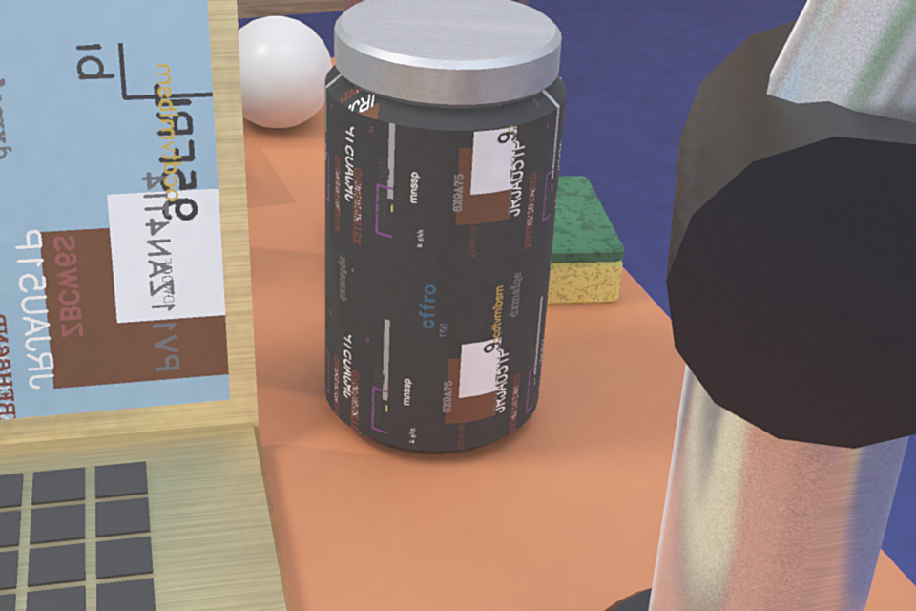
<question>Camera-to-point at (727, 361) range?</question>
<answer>I'd estimate 26.1cm.</answer>
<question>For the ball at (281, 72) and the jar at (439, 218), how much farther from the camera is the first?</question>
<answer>Roughly 25.8cm farther from the camera.</answer>
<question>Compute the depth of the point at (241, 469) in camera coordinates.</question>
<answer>Close to 44.8cm.</answer>
